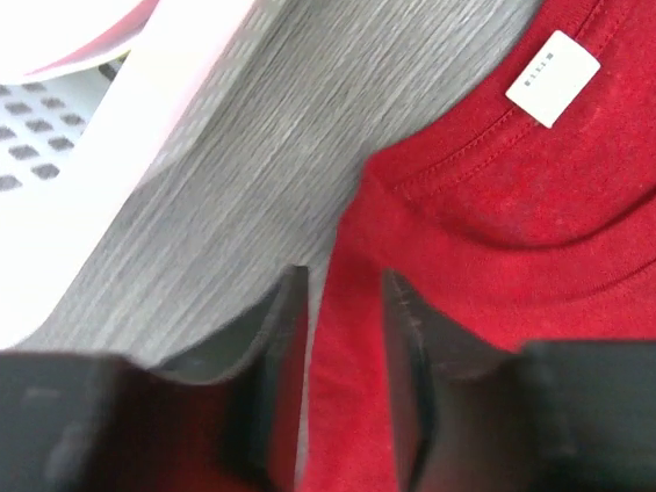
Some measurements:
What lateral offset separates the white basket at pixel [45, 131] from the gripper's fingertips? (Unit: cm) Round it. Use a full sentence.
Measured left/right from the fingertips, the white basket at pixel [45, 131] sits 10cm left.
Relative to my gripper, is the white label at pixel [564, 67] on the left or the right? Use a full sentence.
To reach the white label at pixel [564, 67], the hand has to go right.
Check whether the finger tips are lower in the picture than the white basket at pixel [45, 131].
Yes.
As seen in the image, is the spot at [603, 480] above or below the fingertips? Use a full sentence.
The spot at [603, 480] appears below the fingertips in the image.
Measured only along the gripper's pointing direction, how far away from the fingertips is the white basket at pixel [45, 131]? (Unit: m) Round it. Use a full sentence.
Along where the gripper points, the separation between its tips and the white basket at pixel [45, 131] is 0.04m.
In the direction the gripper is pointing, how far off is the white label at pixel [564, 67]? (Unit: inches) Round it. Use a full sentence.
Along the tool axis, the white label at pixel [564, 67] sits beyond the tool tip by 2in.
